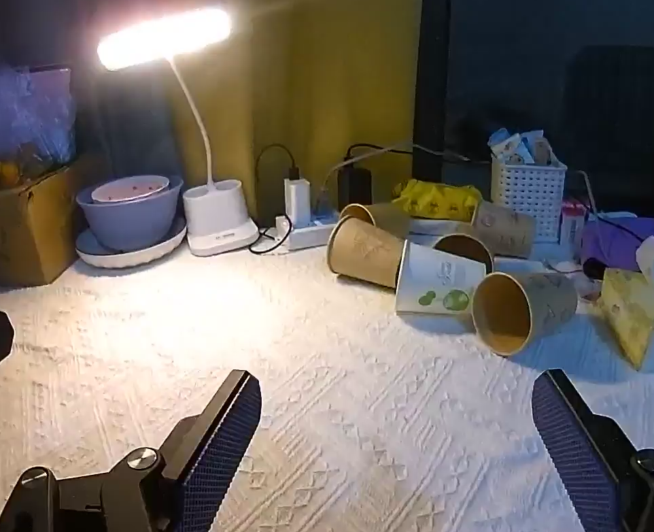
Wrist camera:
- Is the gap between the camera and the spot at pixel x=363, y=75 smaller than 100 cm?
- Yes
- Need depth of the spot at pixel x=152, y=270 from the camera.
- 52.8 cm
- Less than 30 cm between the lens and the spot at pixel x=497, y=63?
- No
